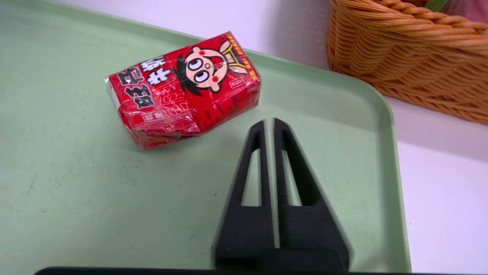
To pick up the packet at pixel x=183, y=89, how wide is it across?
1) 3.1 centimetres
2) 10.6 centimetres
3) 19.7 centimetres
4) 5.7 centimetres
4
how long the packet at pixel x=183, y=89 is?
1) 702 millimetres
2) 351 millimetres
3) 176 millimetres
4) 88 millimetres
4
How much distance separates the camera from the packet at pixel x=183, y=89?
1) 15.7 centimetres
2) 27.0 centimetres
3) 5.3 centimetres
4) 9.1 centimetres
1
